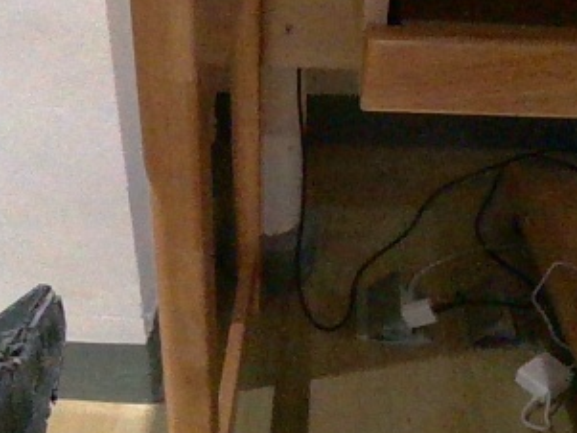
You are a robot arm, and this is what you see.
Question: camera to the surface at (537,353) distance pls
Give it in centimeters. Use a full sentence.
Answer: In this image, the depth of the surface at (537,353) is roughly 114.0 cm.

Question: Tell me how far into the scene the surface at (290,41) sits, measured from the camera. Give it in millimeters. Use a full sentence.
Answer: The surface at (290,41) has a depth from the camera of 917 mm.

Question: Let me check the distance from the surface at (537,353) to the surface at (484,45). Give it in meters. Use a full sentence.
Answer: The estimated distance from the surface at (484,45) to the surface at (537,353) is 0.824 m.

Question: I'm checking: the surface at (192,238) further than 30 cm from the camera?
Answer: Yes

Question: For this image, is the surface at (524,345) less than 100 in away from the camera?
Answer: Yes

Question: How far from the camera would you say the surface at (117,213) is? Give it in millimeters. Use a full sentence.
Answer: The distance between the lens and the surface at (117,213) is 883 mm.

